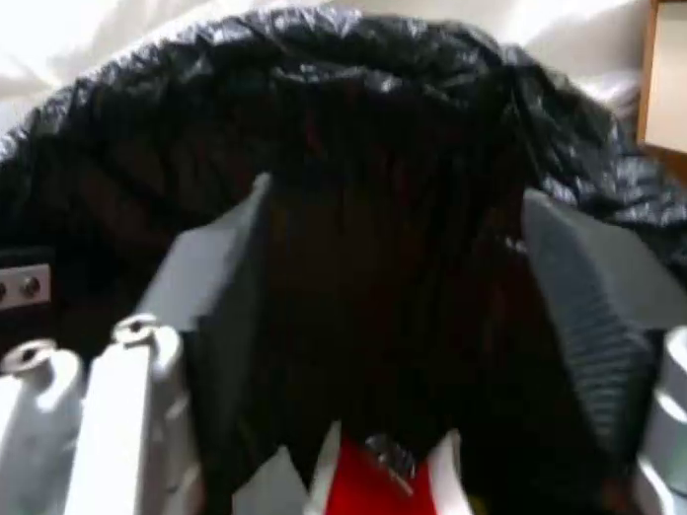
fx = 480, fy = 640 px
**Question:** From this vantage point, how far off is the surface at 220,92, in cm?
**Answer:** Approx. 15.7 centimetres

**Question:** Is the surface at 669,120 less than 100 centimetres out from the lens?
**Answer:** Yes

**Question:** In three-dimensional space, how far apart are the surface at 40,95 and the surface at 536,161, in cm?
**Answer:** Approx. 41.6 centimetres

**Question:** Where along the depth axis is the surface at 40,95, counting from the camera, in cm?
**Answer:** Approx. 40.8 centimetres

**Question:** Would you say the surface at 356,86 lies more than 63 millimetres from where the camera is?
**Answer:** Yes

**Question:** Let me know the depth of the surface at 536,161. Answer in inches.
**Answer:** Approx. 5.8 inches

